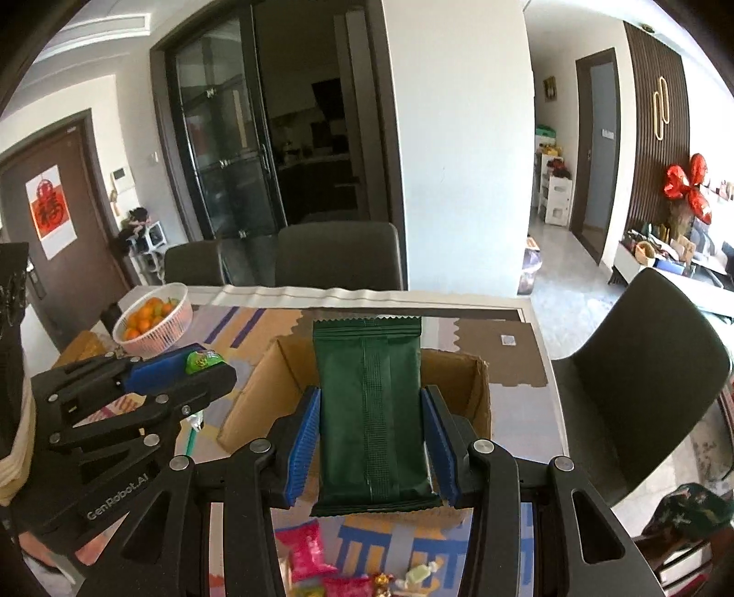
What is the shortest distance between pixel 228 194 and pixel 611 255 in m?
3.01

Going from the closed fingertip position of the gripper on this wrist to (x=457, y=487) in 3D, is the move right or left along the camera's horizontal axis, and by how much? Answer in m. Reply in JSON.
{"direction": "right", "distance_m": 0.022}

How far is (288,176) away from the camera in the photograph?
3.10 metres

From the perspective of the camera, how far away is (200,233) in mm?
1738

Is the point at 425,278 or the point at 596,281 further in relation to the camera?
the point at 596,281

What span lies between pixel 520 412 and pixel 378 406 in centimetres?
34.3

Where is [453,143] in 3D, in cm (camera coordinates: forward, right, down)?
(100.1, 34.7, -72.8)

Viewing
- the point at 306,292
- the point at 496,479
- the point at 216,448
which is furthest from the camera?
the point at 306,292

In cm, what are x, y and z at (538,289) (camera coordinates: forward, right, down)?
(181.3, 122.9, -20.1)

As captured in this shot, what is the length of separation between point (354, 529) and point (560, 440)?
29.7cm

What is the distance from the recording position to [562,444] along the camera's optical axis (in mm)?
297

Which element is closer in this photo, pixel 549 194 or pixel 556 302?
pixel 556 302

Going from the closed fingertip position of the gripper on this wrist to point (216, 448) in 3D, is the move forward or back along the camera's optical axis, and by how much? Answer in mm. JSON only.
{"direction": "forward", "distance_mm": 226}

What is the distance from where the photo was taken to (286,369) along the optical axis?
13.28 inches

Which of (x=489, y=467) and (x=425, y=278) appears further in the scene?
(x=425, y=278)

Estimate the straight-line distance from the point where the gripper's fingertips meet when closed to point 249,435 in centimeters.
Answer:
20.1

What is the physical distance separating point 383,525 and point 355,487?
24.4 cm

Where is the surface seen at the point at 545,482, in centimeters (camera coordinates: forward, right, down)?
(6.0, 5.1, 4.8)

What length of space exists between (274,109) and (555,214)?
3.72m

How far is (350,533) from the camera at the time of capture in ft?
0.84

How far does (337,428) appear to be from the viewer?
0.350 feet

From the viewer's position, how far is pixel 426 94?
2.898 ft

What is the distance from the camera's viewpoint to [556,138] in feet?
8.22

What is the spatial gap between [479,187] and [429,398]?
124.0cm

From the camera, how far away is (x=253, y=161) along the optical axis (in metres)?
1.37

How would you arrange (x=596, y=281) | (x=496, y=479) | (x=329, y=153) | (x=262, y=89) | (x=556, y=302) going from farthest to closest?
(x=329, y=153), (x=596, y=281), (x=556, y=302), (x=262, y=89), (x=496, y=479)

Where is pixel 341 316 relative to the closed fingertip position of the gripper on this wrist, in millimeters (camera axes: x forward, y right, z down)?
(455, -63, -36)
